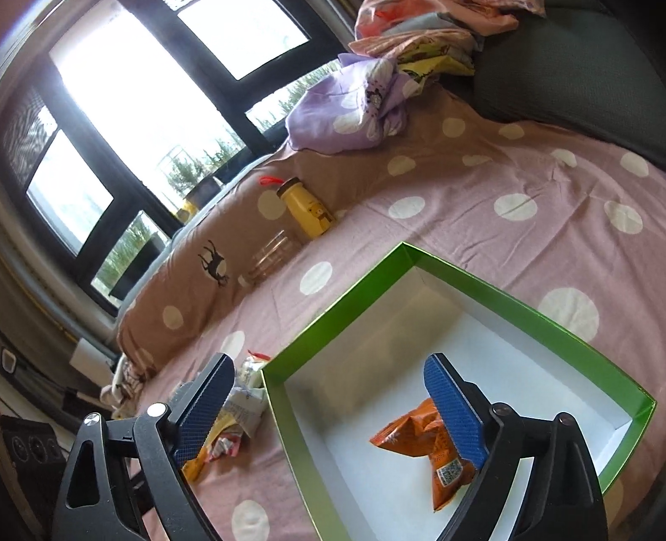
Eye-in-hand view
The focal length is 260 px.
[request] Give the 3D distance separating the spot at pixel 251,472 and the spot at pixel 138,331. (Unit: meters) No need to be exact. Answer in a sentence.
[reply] The vector from the spot at pixel 251,472 to the spot at pixel 138,331 has a length of 0.58 m.
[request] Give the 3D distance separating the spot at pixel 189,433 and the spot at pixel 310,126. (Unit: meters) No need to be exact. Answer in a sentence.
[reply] The vector from the spot at pixel 189,433 to the spot at pixel 310,126 has a length of 0.59 m.
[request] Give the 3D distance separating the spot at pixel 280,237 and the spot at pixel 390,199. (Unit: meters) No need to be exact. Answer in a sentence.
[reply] The vector from the spot at pixel 280,237 to the spot at pixel 390,199 has a length of 0.25 m.
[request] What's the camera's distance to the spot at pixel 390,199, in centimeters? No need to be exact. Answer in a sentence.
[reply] Looking through the camera, the spot at pixel 390,199 is about 47 cm away.
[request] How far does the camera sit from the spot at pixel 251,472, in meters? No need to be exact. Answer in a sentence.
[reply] The distance between the lens and the spot at pixel 251,472 is 0.23 m.
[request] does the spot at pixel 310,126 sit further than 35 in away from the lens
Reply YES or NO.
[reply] NO.
